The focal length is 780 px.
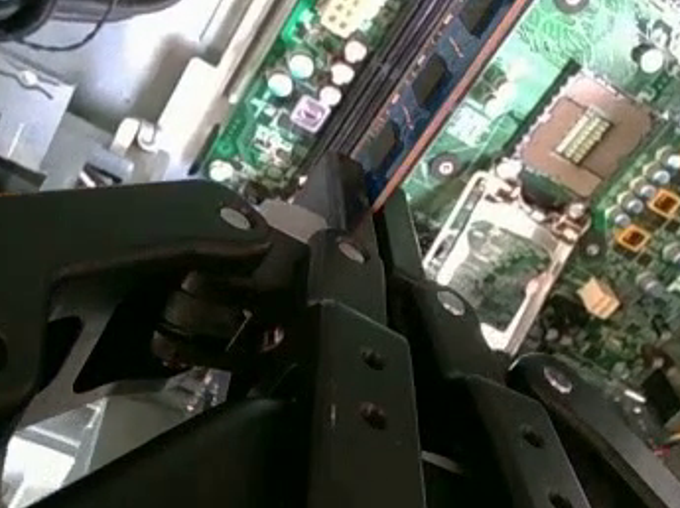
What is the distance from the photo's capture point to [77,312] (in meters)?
0.091

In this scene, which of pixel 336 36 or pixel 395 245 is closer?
pixel 395 245

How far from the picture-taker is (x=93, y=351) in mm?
101

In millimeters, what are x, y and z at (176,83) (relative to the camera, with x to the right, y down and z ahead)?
(-61, -64, 288)

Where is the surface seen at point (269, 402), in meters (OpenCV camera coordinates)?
(-0.008, 0.017, 0.088)

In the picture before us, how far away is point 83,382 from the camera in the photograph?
3.92 inches

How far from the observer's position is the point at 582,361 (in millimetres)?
356

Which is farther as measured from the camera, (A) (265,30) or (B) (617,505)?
(A) (265,30)

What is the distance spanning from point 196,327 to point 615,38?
22.2 centimetres

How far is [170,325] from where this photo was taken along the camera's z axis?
0.106 metres

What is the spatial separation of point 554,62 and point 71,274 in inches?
9.15

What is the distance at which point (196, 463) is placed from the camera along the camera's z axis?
0.246ft

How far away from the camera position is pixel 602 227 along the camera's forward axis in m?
0.317

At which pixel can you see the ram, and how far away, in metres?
(452, 32), 0.145 metres

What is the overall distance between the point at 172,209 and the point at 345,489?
50mm

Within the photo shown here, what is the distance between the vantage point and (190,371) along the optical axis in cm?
11.2

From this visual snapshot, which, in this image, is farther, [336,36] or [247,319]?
[336,36]
